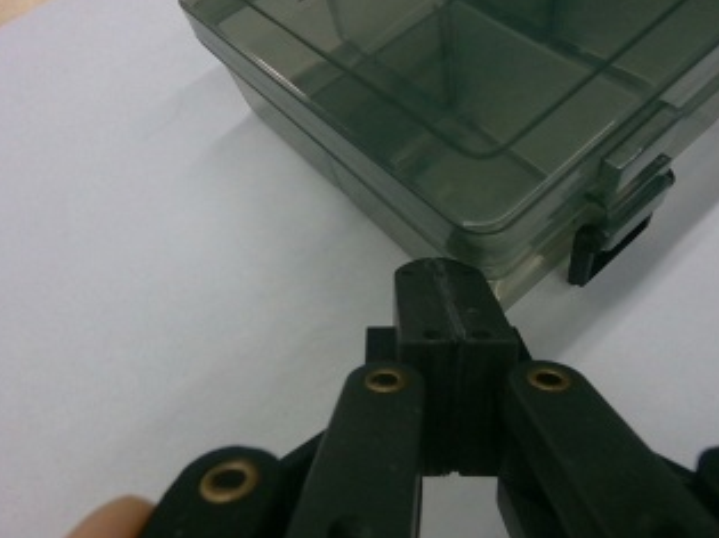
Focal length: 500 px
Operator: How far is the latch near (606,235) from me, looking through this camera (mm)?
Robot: approx. 107 mm
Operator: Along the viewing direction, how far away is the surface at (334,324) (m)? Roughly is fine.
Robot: approx. 0.14 m
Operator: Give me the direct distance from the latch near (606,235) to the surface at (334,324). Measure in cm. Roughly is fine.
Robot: approx. 7 cm
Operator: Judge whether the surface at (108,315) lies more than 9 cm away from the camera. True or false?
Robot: true
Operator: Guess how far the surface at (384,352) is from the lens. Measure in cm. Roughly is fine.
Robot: approx. 8 cm
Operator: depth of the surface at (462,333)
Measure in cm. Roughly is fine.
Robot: approx. 8 cm
